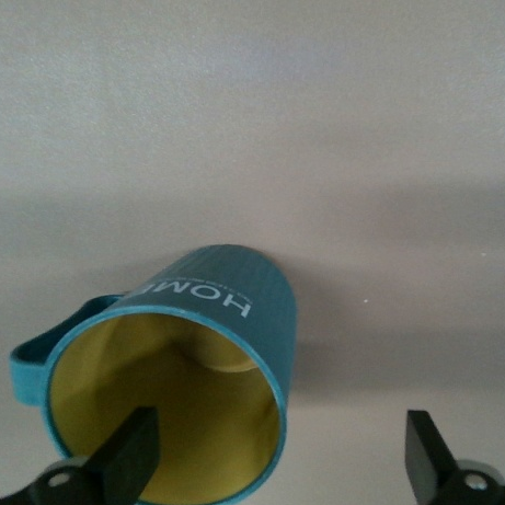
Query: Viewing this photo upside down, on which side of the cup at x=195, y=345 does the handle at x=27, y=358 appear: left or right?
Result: right
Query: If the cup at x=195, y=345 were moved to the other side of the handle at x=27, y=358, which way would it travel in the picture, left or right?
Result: left
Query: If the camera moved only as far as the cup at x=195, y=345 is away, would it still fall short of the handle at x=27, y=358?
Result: no
